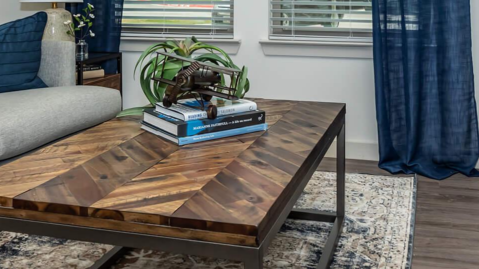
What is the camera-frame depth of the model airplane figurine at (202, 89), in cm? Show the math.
Edge pixels: (153, 76), (237, 97)
Real size across the view ≈ 26.3 cm
Apparent size = sqrt((237 - 153)^2 + (97 - 76)^2) = 87 px
Focal length ≈ 650 px
Depth = focal length * real size / apparent size = 650 * 26.3 / 87 = 196.5 cm
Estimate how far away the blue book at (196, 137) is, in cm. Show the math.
Edge pixels: (141, 128), (267, 127)
Real size across the view ≈ 36.8 cm
Apparent size = sqrt((267 - 141)^2 + (128 - 127)^2) = 126 px
Depth = focal length * real size / apparent size = 650 * 36.8 / 126 = 189.8 cm
